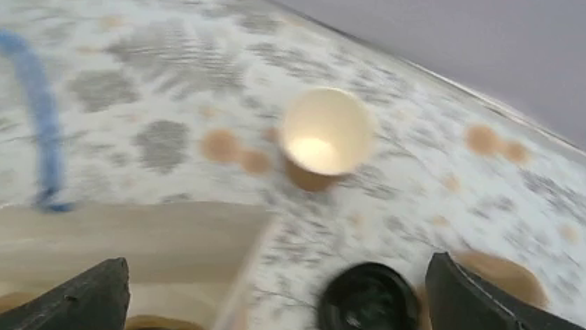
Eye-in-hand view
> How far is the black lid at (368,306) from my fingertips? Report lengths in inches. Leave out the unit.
15.0
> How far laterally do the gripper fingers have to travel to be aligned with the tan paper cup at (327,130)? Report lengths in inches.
1.8 right
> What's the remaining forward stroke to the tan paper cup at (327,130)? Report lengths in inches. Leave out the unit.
12.9
